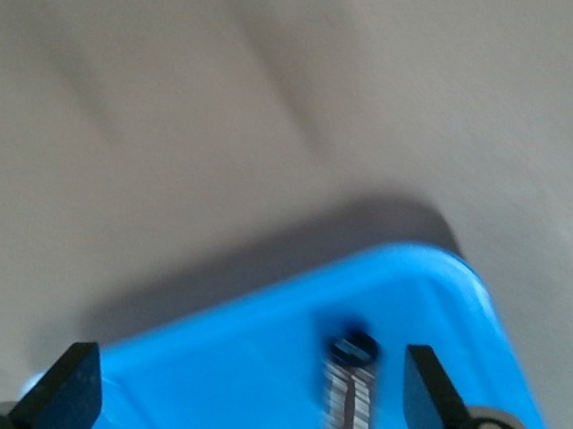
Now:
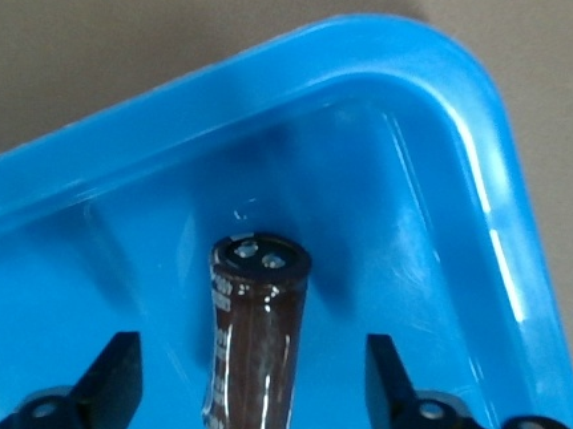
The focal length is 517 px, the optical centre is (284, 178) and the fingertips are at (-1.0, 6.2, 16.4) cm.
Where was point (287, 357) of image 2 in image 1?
[369, 402]
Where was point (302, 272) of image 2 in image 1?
[378, 360]
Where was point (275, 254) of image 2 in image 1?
[363, 349]
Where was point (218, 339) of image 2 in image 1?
[327, 394]
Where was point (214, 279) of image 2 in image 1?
[326, 363]
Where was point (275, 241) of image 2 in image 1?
[361, 337]
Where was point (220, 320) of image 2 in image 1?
[328, 385]
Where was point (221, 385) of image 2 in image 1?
[331, 421]
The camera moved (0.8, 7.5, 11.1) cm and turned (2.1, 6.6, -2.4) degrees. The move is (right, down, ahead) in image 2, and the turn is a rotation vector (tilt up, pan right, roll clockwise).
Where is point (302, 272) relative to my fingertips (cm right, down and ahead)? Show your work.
In image 1: (378, 360)
Lens distortion: small
Corrected for the turn = (378, 360) rotated by (-2.1, -6.6, 2.4) degrees = (310, 382)
Disparity in y = 382 - 272 = 110 px
Pixels from centre = 382 - 178 = 204 px
Depth = (focal length × move down - pixels from centre × move ahead) / disparity = (517 × 7.5 - 204 × 11.1) / 110 = (3877.5 - 2264.4) / 110 = 1613.1 / 110 = 14.7 cm
Right of the camera = (x - centre x) × depth / focal length = (302 - 284) × 14.7 / 517 = 0.5 cm
Down from the camera = (y - centre y) × depth / focal length = (272 - 178) × 14.7 / 517 = 2.7 cm
From the fingertips = (right, down, depth) - fingertips = (0.5, 2.7, 14.7) - (-1.0, 6.2, 16.4) = (1.5, -3.5, -1.7) cm
Between the fingers? no
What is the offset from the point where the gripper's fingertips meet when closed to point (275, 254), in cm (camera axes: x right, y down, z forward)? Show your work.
In image 1: (363, 349)
Lens distortion: small
Corrected for the turn = (363, 349) rotated by (-2.1, -6.6, 2.4) degrees = (296, 370)
Disparity in y = 370 - 254 = 116 px
Pixels from centre = 370 - 178 = 192 px
Depth = (focal length × move down - pixels from centre × move ahead) / disparity = (517 × 7.5 - 192 × 11.1) / 116 = (3877.5 - 2131.2) / 116 = 1746.3 / 116 = 15.1 cm
Right of the camera = (x - centre x) × depth / focal length = (275 - 284) × 15.1 / 517 = -0.3 cm
Down from the camera = (y - centre y) × depth / focal length = (254 - 178) × 15.1 / 517 = 2.2 cm
From the fingertips = (right, down, depth) - fingertips = (-0.3, 2.2, 15.1) - (-1.0, 6.2, 16.4) = (0.7, -4.0, -1.3) cm
Between the fingers? no
